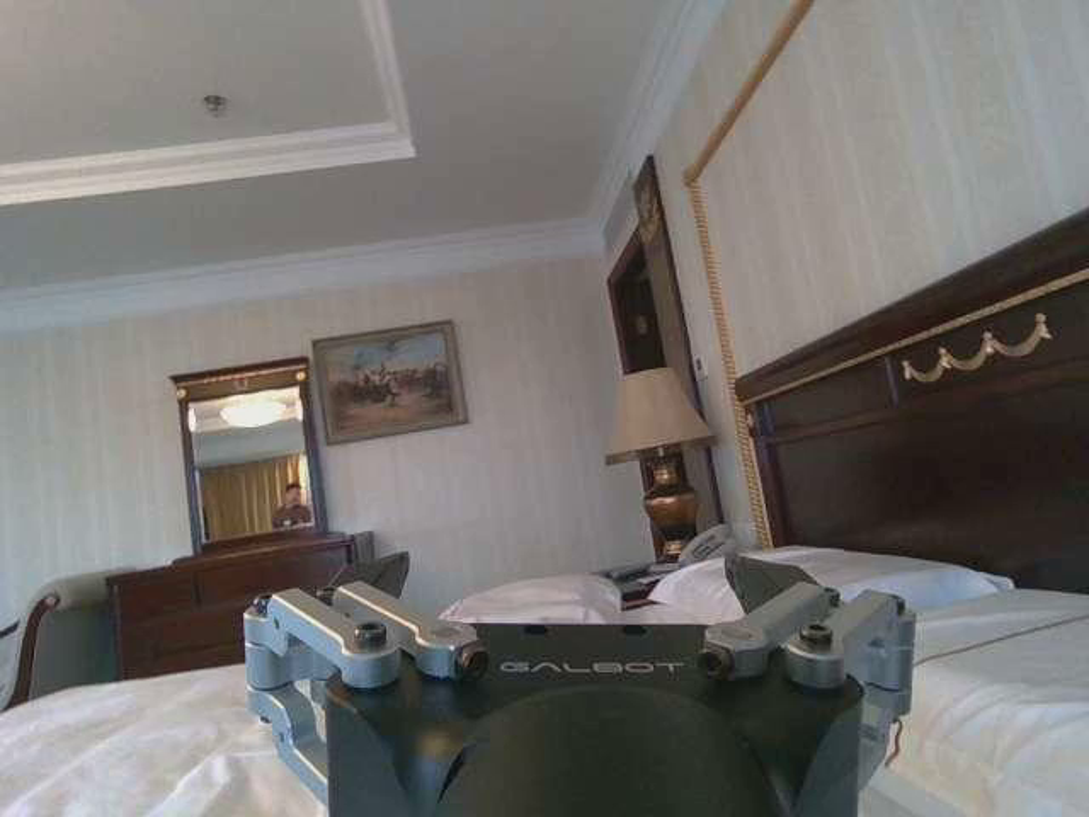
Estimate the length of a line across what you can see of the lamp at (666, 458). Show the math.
True span ≈ 52.5 cm
Edges: (621, 384), (697, 509)
Apparent span = √((697 - 621)² + (509 - 384)²) = 146 px
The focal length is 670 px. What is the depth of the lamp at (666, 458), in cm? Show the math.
Depth = focal length × true span / apparent span = 670 × 52.5 / 146 = 240.9 cm
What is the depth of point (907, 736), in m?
0.684
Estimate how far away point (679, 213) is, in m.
2.467
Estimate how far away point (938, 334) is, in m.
1.155
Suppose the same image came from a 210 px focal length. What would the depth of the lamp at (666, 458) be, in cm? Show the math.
Depth = focal length × true span / apparent span = 210 × 52.5 / 146 = 75.5 cm
